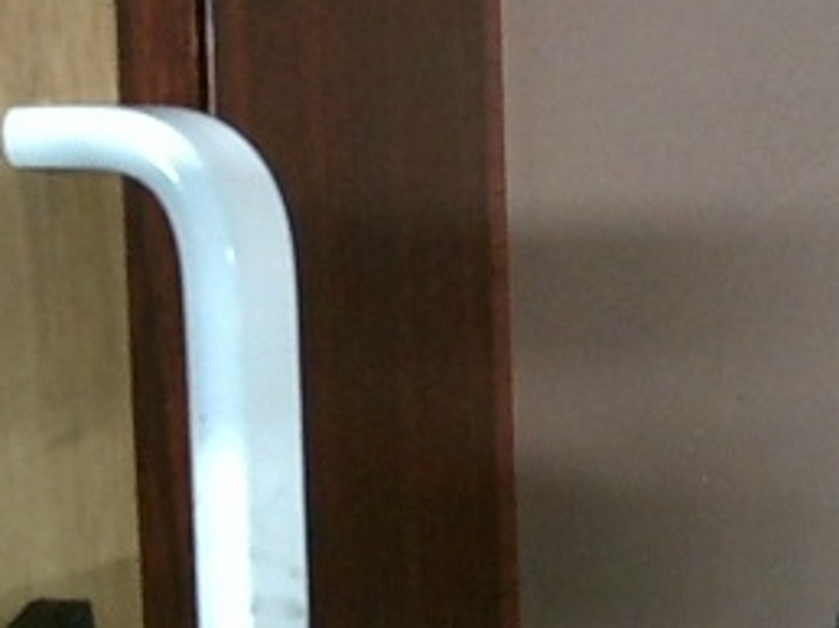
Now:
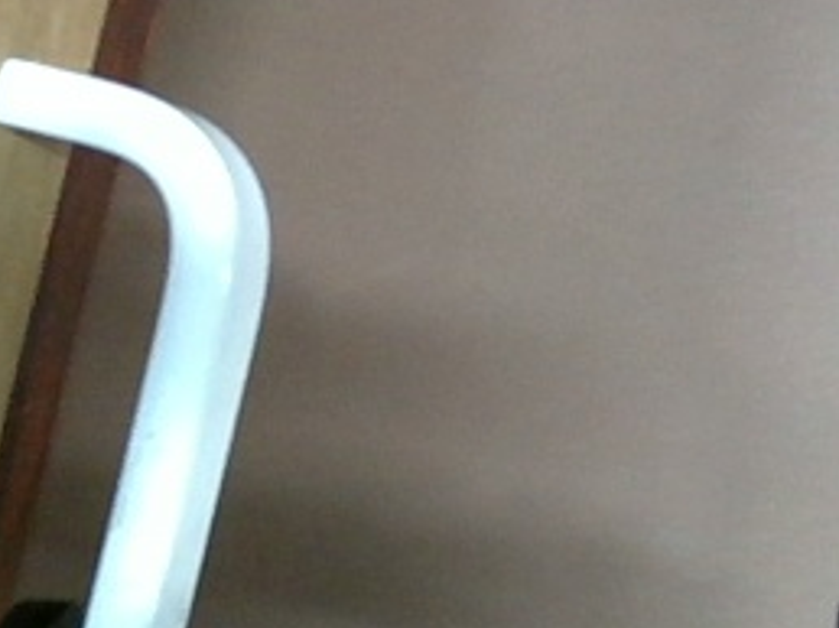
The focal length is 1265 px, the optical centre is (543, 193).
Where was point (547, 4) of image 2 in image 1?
out of view
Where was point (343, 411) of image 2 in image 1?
[792, 333]
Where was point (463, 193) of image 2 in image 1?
out of view
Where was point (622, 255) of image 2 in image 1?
out of view
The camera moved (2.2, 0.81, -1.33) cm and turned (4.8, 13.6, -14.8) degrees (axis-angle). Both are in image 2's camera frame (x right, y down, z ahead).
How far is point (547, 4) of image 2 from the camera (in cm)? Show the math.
Match in image 1: out of view, so can't triangulate
Depth by eye ≈ 28.4 cm
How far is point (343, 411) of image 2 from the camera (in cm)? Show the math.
Match in image 1: (792, 333)
Lens distortion: small
Without the rotation = (792, 333) rotated by (-4.8, -13.6, 14.8) degrees = (435, 459)
Disparity in x = 435 - 343 = 92 px
Pixels from centre = 435 - 543 = -108 px
Depth = (focal length × move right - pixels from centre × move ahead) / disparity = (1265 × 2.2 - (-108) × (-1.33)) / 92 = (2783 - 143.64) / 92 = 2639.36 / 92 = 28.7 cm
